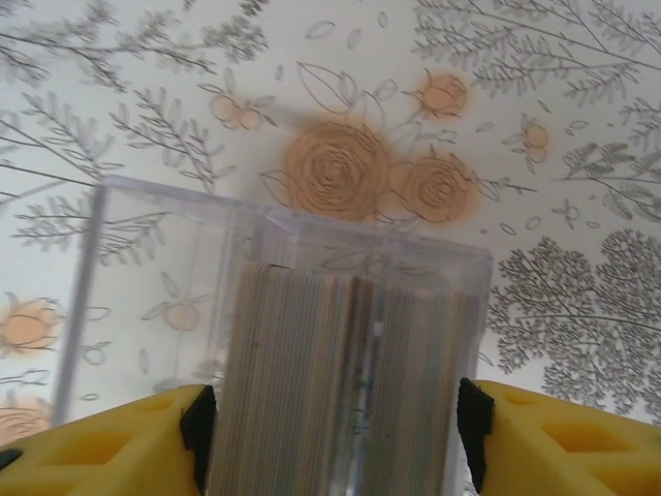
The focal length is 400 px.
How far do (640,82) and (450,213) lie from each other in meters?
0.115

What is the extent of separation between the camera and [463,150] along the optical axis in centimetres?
16.6

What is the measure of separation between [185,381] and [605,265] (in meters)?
0.179

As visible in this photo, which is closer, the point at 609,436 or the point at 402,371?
the point at 609,436

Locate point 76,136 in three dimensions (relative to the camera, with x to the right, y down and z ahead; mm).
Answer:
(-90, -39, 140)

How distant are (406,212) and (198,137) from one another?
8.3cm

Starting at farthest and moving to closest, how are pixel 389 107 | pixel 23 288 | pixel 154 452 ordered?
pixel 389 107 > pixel 23 288 > pixel 154 452

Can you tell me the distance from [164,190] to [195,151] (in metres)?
0.018

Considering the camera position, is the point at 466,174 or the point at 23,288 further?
the point at 466,174

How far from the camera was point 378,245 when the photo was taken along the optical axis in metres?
0.157

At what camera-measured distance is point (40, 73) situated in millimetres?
139

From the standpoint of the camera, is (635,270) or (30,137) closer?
(30,137)

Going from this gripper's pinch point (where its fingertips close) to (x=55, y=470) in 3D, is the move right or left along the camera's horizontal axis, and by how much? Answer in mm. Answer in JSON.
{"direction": "left", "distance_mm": 41}

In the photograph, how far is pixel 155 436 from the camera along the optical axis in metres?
0.066

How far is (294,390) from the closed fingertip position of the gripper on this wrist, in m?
0.012

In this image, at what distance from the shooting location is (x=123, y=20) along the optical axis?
14.5cm

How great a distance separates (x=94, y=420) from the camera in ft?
0.236

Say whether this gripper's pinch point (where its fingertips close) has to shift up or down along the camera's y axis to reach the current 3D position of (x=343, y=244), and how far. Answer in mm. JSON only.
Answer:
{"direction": "up", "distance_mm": 37}

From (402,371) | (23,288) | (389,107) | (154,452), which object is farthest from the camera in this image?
(389,107)

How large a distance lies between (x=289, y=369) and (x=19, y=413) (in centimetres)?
10.7

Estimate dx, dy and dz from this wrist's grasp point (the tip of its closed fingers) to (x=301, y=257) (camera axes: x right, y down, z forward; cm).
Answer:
(-1.3, -3.2, 5.8)

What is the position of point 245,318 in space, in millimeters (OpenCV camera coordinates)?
(-19, 16, 89)

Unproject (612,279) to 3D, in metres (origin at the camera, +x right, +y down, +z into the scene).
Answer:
(0.122, 0.014, 0.175)

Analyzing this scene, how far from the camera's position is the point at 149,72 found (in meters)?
0.146

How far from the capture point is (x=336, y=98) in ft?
0.517

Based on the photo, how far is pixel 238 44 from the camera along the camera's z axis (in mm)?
152

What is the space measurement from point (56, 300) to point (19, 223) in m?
0.029
